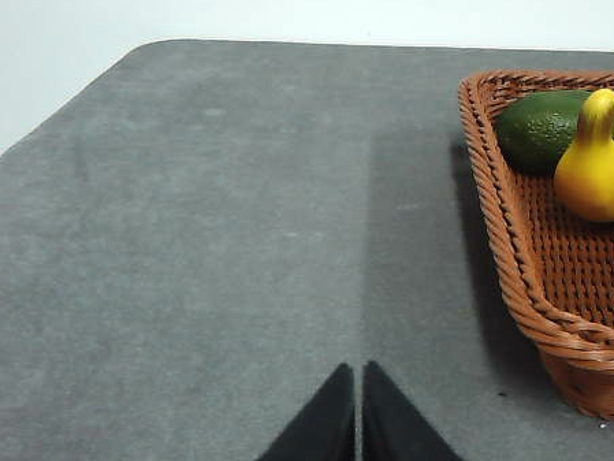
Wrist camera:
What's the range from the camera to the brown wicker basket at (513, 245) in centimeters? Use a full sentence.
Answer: The z-distance from the camera to the brown wicker basket at (513, 245) is 25.6 centimetres.
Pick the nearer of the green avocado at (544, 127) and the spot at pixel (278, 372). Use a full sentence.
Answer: Measured from the camera, the closer of the green avocado at (544, 127) and the spot at pixel (278, 372) is the spot at pixel (278, 372).
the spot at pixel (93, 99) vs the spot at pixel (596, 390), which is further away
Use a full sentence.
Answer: In this photo, of the spot at pixel (93, 99) and the spot at pixel (596, 390), the more distant one is the spot at pixel (93, 99).
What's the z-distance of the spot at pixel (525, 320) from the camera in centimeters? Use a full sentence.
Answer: Looking through the camera, the spot at pixel (525, 320) is about 22.1 centimetres away.
